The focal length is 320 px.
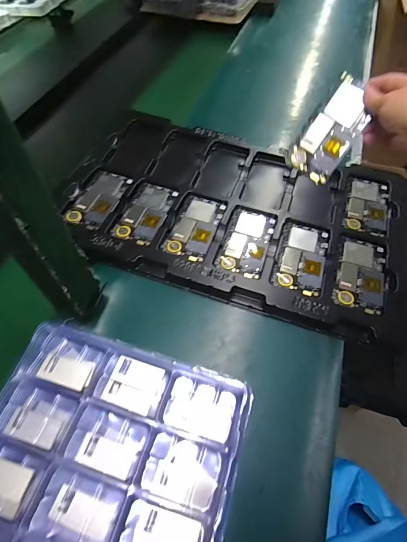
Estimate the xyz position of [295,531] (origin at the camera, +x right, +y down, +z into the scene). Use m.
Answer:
(0.086, 0.246, 0.301)

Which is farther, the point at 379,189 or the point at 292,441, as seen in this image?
the point at 379,189

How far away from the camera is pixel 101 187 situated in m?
0.533

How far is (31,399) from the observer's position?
0.275 m

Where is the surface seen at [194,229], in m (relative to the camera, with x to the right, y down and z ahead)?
(-0.014, -0.064, 0.492)

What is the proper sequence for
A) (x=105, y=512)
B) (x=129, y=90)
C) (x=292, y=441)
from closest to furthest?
1. (x=105, y=512)
2. (x=292, y=441)
3. (x=129, y=90)

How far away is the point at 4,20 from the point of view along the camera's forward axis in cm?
93.6

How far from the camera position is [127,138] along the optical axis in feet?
1.988

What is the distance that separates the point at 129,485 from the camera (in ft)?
0.781

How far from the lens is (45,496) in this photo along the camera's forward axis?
236 mm

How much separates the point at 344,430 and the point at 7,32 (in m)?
1.666

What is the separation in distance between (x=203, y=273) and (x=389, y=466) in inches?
40.65

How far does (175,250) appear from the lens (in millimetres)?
467

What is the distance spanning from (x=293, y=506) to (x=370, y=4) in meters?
1.390

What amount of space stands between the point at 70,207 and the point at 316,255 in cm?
38.8

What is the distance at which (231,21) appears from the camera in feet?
2.912

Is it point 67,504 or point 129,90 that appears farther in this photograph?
point 129,90

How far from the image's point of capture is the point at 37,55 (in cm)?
97.8

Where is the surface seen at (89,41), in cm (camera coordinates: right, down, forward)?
(-38.8, -78.0, 108.2)

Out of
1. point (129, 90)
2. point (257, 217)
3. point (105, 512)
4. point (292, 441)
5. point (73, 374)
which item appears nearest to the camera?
point (105, 512)

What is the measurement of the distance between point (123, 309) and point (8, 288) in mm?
221

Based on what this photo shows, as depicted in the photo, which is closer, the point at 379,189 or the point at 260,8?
the point at 379,189

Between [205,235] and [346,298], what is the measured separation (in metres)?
0.218
